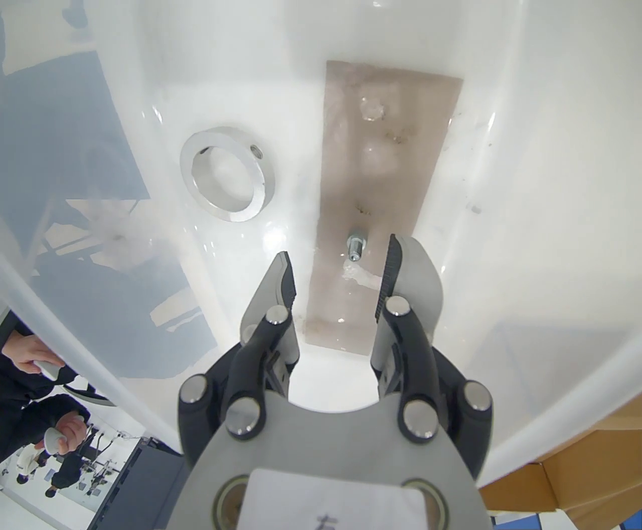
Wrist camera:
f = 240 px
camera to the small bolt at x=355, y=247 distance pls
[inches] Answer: 6.0
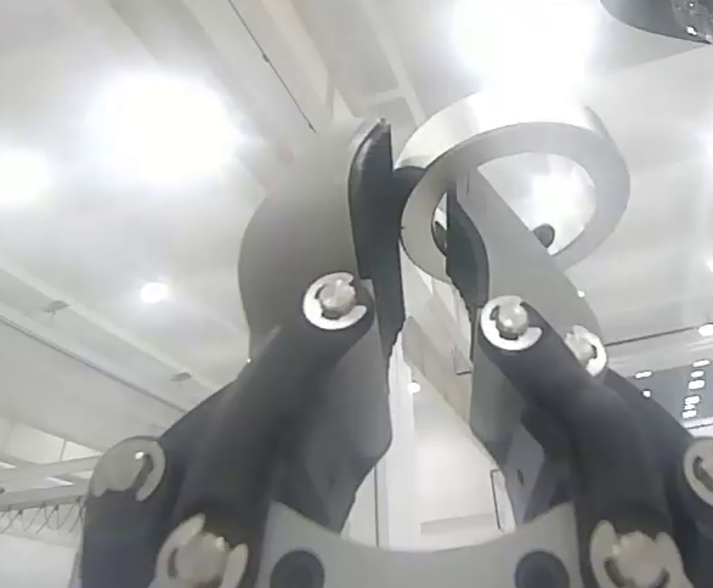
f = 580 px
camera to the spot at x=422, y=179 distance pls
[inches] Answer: 4.8
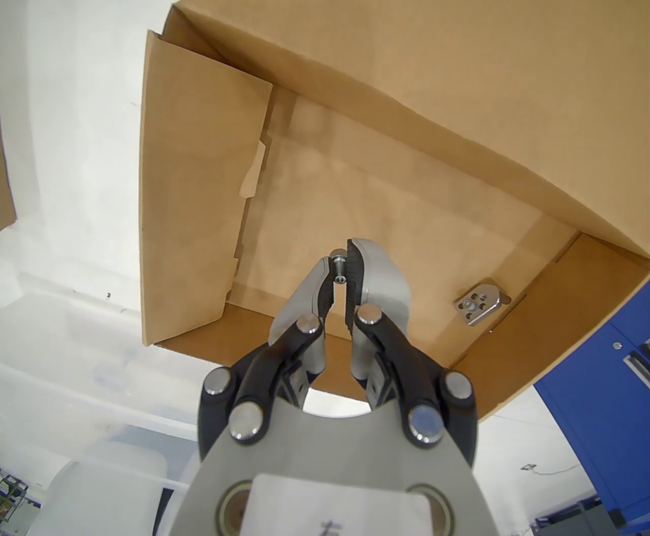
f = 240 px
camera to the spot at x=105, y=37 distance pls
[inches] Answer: 5.4
